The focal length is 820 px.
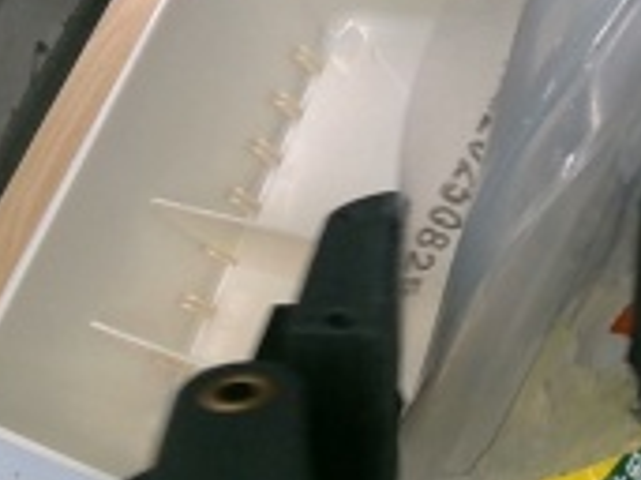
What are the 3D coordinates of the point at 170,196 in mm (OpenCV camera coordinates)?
(-59, -18, 338)

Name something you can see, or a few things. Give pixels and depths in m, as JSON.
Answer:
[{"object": "cream tray", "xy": [106, 196], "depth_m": 0.315}]

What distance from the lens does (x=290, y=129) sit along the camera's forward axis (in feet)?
1.259

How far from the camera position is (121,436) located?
30.8 centimetres

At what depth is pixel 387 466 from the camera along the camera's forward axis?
7.7 centimetres

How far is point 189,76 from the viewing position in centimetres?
33.7

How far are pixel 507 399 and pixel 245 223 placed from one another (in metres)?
0.207

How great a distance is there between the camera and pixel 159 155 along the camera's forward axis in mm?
331

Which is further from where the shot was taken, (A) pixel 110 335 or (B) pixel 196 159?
(B) pixel 196 159

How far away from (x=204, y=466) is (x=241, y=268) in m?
0.299

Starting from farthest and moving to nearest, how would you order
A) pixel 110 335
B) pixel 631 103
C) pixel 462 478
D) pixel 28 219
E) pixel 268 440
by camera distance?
pixel 28 219
pixel 110 335
pixel 462 478
pixel 631 103
pixel 268 440

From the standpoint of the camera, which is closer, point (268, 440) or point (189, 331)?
point (268, 440)

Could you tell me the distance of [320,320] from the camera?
0.077 meters

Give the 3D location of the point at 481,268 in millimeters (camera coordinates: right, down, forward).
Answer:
(19, 3, 92)

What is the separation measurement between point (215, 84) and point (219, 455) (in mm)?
298

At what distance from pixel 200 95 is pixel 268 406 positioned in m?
0.287

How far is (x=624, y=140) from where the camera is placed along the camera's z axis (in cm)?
8.9

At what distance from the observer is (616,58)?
86 millimetres
